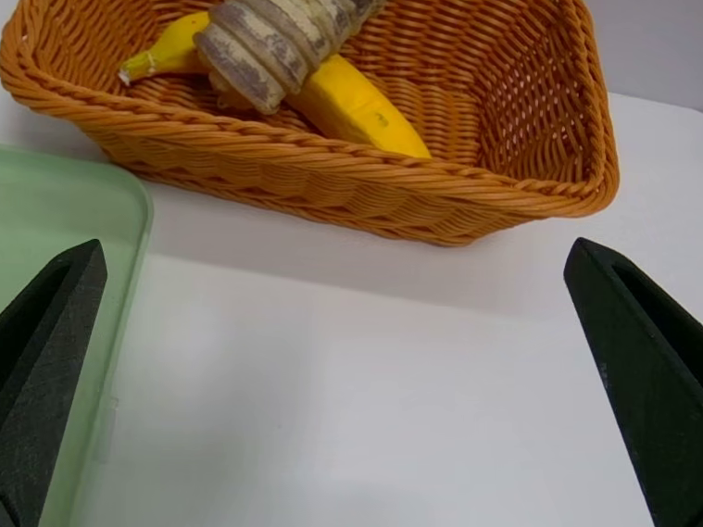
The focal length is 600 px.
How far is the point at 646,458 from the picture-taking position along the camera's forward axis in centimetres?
9.5

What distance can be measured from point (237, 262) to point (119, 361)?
8.3cm

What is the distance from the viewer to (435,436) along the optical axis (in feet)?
0.982

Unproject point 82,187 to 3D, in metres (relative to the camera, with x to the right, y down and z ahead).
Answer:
(-0.150, -0.043, 0.321)

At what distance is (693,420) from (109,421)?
0.242 metres

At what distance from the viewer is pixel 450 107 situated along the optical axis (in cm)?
41.4

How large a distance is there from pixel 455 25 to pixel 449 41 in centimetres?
1.0

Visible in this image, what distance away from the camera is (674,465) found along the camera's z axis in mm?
88

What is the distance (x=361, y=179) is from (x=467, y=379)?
0.124 meters

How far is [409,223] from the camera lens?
338 millimetres

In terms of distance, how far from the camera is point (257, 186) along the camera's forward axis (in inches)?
12.96

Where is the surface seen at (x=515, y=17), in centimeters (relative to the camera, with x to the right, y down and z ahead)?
(10.1, -15.4, 39.6)

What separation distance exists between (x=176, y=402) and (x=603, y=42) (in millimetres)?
387

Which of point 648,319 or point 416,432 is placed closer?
point 648,319

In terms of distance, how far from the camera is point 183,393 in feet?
0.912

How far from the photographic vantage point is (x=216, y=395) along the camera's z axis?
0.924 feet

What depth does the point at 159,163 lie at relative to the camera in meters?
0.313

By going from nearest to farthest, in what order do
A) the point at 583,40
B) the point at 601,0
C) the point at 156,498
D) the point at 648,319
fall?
the point at 648,319
the point at 156,498
the point at 583,40
the point at 601,0

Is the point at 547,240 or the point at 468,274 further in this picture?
the point at 547,240

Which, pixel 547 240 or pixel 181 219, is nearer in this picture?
pixel 181 219

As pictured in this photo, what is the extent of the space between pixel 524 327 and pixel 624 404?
0.830 feet

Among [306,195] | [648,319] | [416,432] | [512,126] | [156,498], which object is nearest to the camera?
[648,319]

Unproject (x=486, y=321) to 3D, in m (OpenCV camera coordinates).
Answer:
(0.074, 0.033, 0.344)
